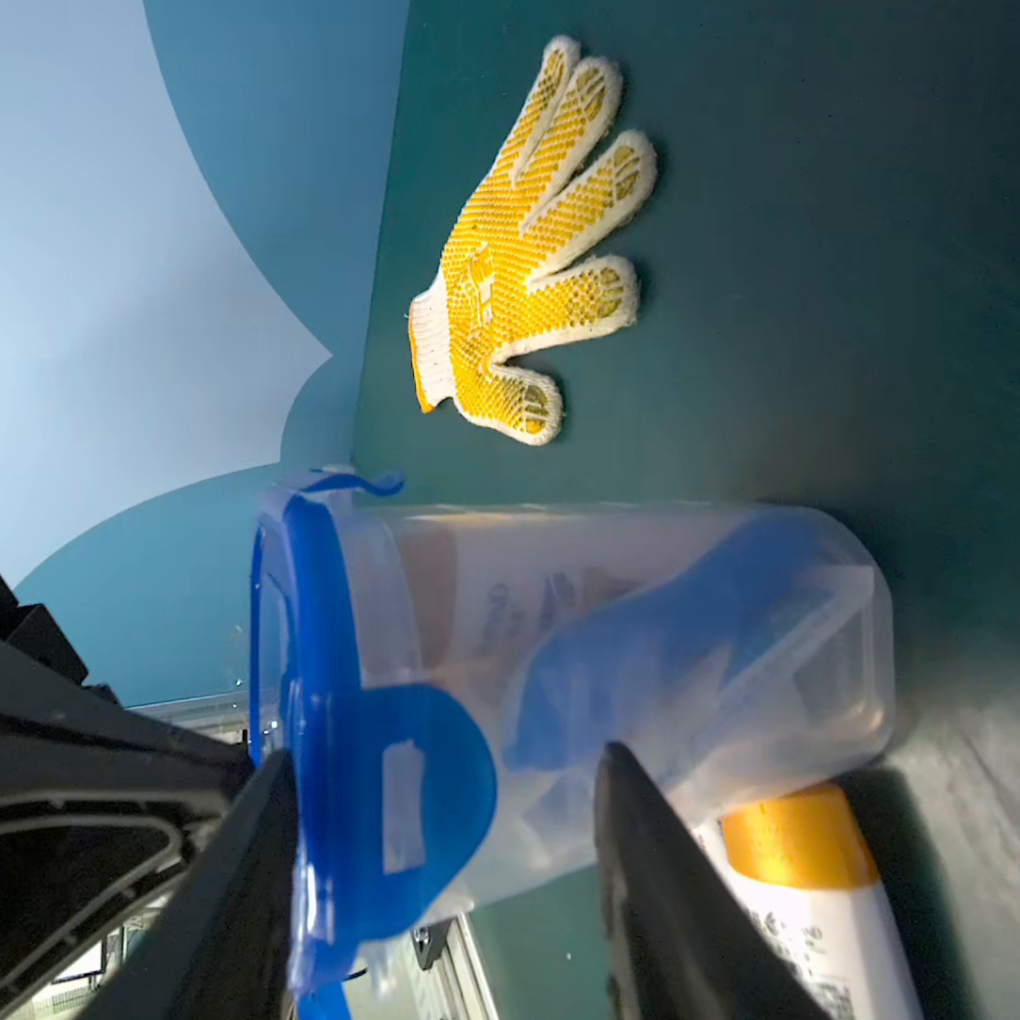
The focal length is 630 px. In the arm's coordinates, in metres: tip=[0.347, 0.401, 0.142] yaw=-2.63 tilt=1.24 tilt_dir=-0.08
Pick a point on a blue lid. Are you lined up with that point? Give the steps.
Blue lid: at (390, 747)
Going straight down, the gripper lands at: (463, 789)
Offset right in the picture ≈ -0.003 m
Offset up in the picture ≈ 0.006 m
Picture right, in the arm's axes = (cos(yaw), sin(yaw)) = (cos(-2.63), sin(-2.63)) = (-0.872, -0.490)
Picture up, in the arm's axes = (-sin(yaw), cos(yaw)) = (0.490, -0.872)
Move = offset right × picture right + offset up × picture up = -0.003 × (-0.872, -0.490) + 0.006 × (0.490, -0.872) = (0.006, -0.004) m
Target = tip + move = (0.347, 0.401) + (0.006, -0.004) = (0.353, 0.397) m
Distance to move = √(0.006² + (-0.004)²) = 0.007 m
Lined up (within 0.02 m)? 0.007 < 0.02, so yes
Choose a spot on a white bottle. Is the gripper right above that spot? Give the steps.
White bottle: at (785, 850)
Going straight down, the gripper lands at: (463, 789)
Offset right in the picture ≈ -0.027 m, ignoring height (the point only appears right of the landing spot because of the viewpoint)
Offset up in the picture ≈ -0.038 m
Picture right, in the arm's axes = (cos(yaw), sin(yaw)) = (cos(-2.63), sin(-2.63)) = (-0.872, -0.490)
Picture up, in the arm's axes = (-sin(yaw), cos(yaw)) = (0.490, -0.872)
Move = offset right × picture right + offset up × picture up = -0.027 × (-0.872, -0.490) + (-0.038) × (0.490, -0.872) = (0.005, 0.046) m
Target = tip + move = (0.347, 0.401) + (0.005, 0.046) = (0.352, 0.447) m
Distance to move = √(0.005² + 0.046²) = 0.046 m
Lined up (within 0.02 m)? 0.046 ≥ 0.02, so no
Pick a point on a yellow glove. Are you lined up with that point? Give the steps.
Yellow glove: at (509, 300)
Going straight down, the gripper lands at: (463, 789)
Offset right in the picture ≈ -0.190 m, ignoring height (the point only appears right of the landing spot because of the viewpoint)
Offset up in the picture ≈ 0.137 m
Picture right, in the arm's axes = (cos(yaw), sin(yaw)) = (cos(-2.63), sin(-2.63)) = (-0.872, -0.490)
Picture up, in the arm's axes = (-sin(yaw), cos(yaw)) = (0.490, -0.872)
Move = offset right × picture right + offset up × picture up = -0.190 × (-0.872, -0.490) + 0.137 × (0.490, -0.872) = (0.233, -0.026) m
Target = tip + move = (0.347, 0.401) + (0.233, -0.026) = (0.580, 0.375) m
Distance to move = √(0.233² + (-0.026)²) = 0.234 m
Lined up (within 0.02 m)? 0.234 ≥ 0.02, so no
